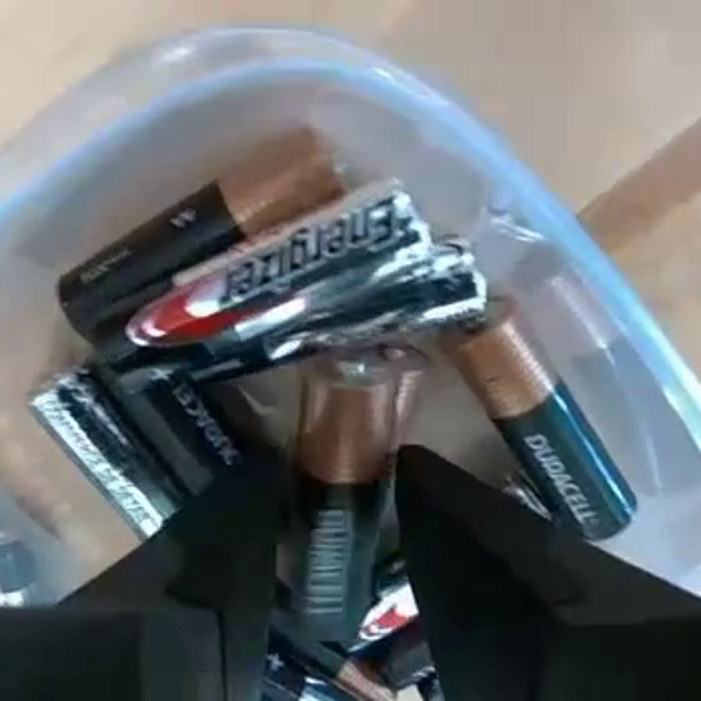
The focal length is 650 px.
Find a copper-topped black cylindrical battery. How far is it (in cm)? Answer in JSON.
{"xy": [521, 391], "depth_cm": 10.3}
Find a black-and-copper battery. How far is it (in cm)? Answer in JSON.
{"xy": [347, 437], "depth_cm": 10.2}
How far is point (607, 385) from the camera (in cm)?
11.9
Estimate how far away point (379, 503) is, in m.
0.106
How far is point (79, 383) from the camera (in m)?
0.109
